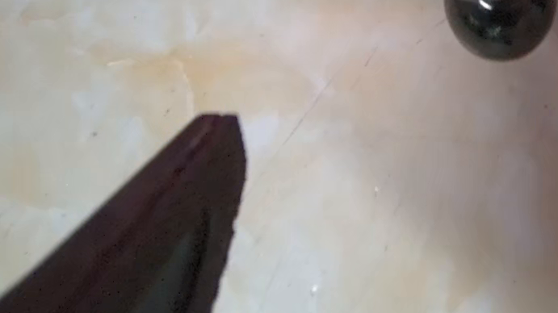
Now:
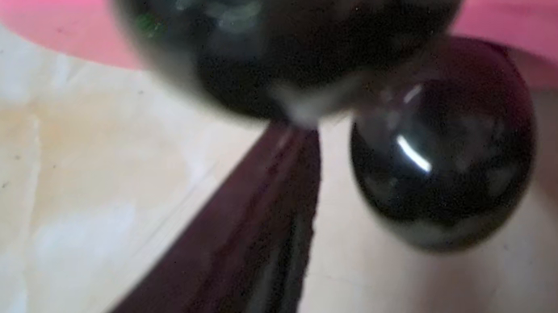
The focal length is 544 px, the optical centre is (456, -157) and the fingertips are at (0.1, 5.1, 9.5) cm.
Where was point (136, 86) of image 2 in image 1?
[257, 29]
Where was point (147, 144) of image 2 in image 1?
[275, 71]
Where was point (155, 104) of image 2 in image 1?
[275, 42]
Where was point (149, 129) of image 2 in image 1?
[275, 61]
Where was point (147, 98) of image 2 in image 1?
[267, 40]
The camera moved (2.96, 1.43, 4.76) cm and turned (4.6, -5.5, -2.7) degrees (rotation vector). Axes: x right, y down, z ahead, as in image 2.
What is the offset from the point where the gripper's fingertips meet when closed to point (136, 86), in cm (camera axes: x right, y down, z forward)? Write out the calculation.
Same point in image 1: (257, 29)
Lens distortion: small
Corrected for the turn = (257, 29) rotated by (-4.6, 5.5, 2.7) degrees = (300, 64)
Shift in x = 300 - 136 = 164 px
Pixels from centre = 300 - 456 = -156 px
Depth = (focal length * move right - pixels from centre * move ahead) / shift = (544 * 2.96 - (-156) * 4.76) / 164 = (1610.24 - (-742.56)) / 164 = 2352.8 / 164 = 14.3 cm
Right of the camera ≈ -8.4 cm
Down from the camera ≈ 6.0 cm
Offset = (right, down, depth) - fingertips = (-8.4, 6.0, 14.3) - (0.1, 5.1, 9.5) = (-8.5, 0.9, 4.8) cm
Would the fingertips close on that exact spot? no
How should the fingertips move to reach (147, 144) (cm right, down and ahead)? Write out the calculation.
Same point in image 1: (275, 71)
Lens distortion: small
Corrected for the turn = (275, 71) rotated by (-4.6, 5.5, 2.7) degrees = (314, 109)
Shift in x = 314 - 147 = 167 px
Pixels from centre = 314 - 456 = -142 px
Depth = (focal length * move right - pixels from centre * move ahead) / shift = (544 * 2.96 - (-142) * 4.76) / 167 = (1610.24 - (-675.92)) / 167 = 2286.16 / 167 = 13.7 cm
Right of the camera ≈ -7.8 cm
Down from the camera ≈ 7.1 cm
Offset = (right, down, depth) - fingertips = (-7.8, 7.1, 13.7) - (0.1, 5.1, 9.5) = (-7.9, 2.0, 4.2) cm
Would the fingertips close on that exact spot? no
